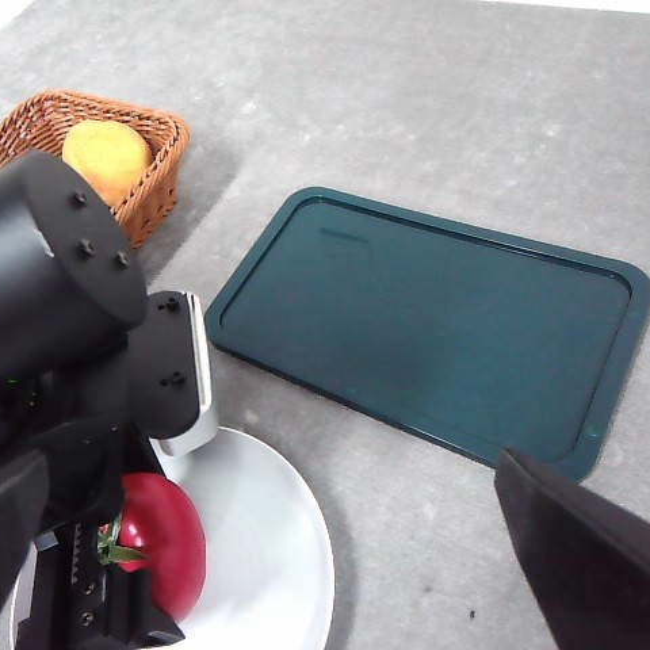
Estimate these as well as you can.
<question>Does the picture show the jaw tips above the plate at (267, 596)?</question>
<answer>Yes</answer>
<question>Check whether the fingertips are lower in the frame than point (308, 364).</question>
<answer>Yes</answer>
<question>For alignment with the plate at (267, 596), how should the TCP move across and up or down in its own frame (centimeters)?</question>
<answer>0.2 cm to the left, 18.7 cm down</answer>
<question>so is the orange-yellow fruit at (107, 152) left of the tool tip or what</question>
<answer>Yes</answer>
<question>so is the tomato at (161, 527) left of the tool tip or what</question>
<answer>Yes</answer>
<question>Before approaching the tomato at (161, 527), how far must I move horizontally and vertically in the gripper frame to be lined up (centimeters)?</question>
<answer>5.0 cm to the left, 11.6 cm down</answer>
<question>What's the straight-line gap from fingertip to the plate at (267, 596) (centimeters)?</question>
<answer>24.1 cm</answer>
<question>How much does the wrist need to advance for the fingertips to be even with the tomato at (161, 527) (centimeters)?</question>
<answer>12.2 cm</answer>
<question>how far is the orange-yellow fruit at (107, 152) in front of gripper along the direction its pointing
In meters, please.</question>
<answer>0.397 m</answer>
